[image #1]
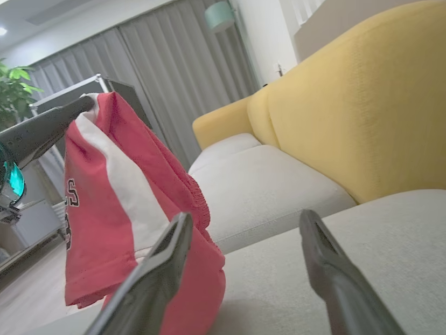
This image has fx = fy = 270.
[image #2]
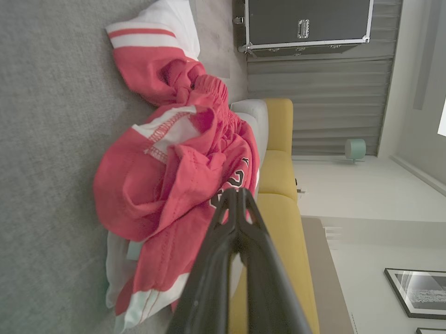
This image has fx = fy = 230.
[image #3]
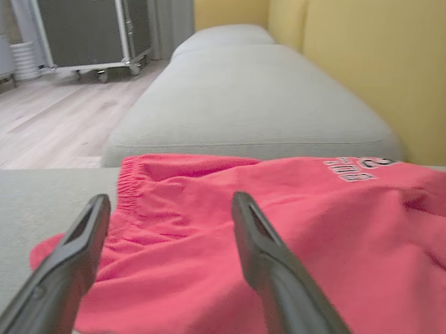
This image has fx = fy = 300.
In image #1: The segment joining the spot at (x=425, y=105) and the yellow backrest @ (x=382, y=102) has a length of 0.087 m.
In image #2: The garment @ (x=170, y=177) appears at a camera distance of 0.131 m.
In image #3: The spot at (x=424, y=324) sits 0.174 m from the camera.
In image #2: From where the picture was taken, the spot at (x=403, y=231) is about 1.803 m away.
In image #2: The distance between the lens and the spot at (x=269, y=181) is 1.886 m.
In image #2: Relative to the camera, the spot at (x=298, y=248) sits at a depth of 1.170 m.
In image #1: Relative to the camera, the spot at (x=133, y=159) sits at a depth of 0.230 m.
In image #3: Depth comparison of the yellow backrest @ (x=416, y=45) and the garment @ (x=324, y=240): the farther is the yellow backrest.
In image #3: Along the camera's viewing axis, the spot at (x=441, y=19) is 0.526 m out.
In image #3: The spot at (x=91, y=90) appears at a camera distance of 2.268 m.
